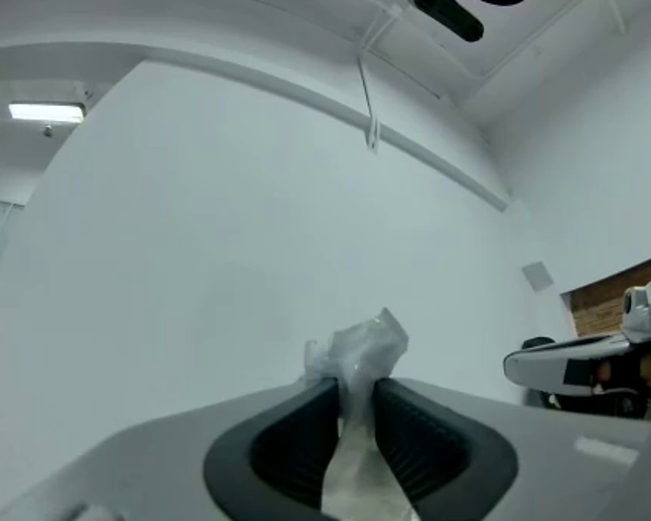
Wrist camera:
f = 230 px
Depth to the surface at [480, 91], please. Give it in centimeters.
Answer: 150.4 cm
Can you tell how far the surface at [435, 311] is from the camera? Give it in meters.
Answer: 0.714 m
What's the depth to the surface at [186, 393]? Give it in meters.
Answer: 0.367 m
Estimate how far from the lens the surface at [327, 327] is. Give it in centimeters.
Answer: 53.7 cm
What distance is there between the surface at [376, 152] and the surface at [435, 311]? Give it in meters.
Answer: 0.697 m
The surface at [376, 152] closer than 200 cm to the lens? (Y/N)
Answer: Y
